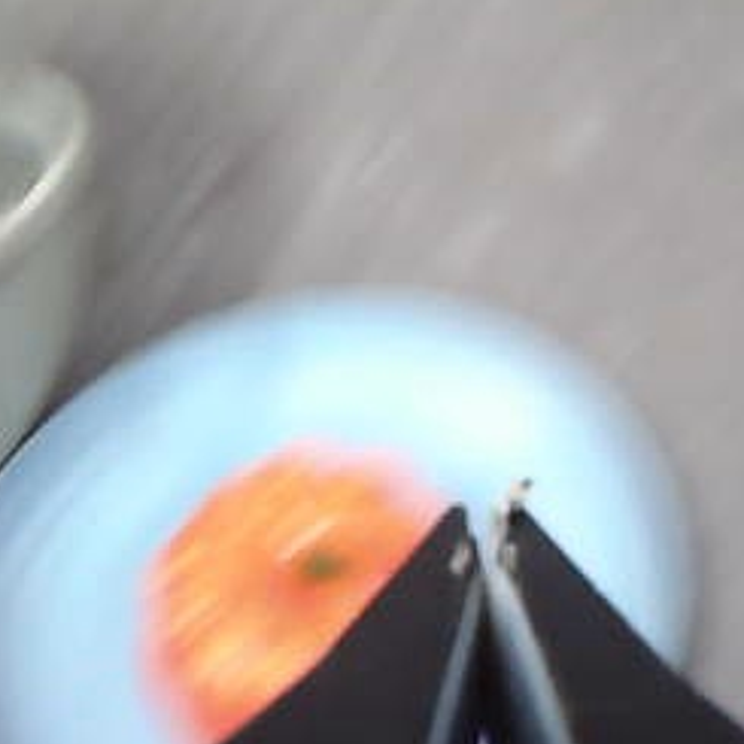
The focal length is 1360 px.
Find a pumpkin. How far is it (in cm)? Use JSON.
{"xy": [286, 590], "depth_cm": 33.3}
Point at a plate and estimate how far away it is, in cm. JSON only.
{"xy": [40, 617], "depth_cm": 39.1}
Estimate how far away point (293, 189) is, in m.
0.519
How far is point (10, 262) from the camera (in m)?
0.339
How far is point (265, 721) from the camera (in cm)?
8.8
